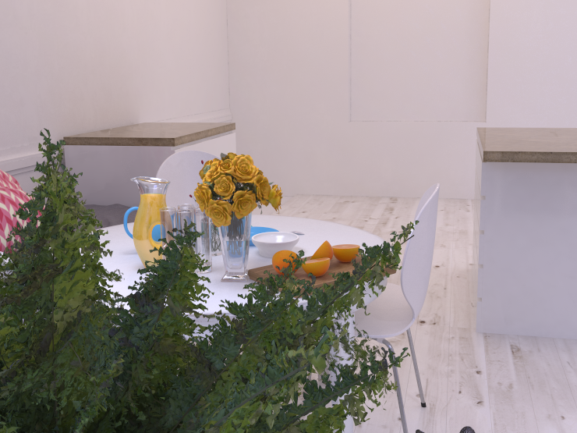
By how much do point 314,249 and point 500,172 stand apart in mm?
1197

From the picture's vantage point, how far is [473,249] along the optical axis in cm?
389

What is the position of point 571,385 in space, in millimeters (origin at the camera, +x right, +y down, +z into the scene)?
(1064, 636, 2624)

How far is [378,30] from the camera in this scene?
6.30m

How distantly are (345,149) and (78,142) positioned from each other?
3.19 m

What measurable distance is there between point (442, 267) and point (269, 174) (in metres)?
2.83

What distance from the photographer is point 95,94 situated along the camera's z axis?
13.7ft

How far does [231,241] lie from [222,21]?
4915 millimetres

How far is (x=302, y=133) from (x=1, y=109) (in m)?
3.55

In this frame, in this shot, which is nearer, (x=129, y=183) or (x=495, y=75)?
(x=129, y=183)

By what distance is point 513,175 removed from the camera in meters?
2.98

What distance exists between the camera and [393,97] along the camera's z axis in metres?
6.40

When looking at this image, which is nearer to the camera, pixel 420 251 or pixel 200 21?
pixel 420 251

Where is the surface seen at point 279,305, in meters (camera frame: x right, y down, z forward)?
(-0.01, 0.06, 0.47)

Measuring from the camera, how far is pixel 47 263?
0.37 m

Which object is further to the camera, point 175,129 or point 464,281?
point 175,129

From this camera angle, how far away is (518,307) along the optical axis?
3090mm

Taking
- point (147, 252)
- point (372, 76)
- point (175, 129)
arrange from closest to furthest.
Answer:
1. point (147, 252)
2. point (175, 129)
3. point (372, 76)

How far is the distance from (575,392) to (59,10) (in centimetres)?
316

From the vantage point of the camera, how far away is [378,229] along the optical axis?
5.17 metres

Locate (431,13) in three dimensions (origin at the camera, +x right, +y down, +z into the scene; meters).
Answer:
(1.29, -1.82, 6.16)

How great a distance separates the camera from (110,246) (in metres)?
2.26

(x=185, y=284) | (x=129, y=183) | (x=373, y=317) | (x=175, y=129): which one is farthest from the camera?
(x=175, y=129)
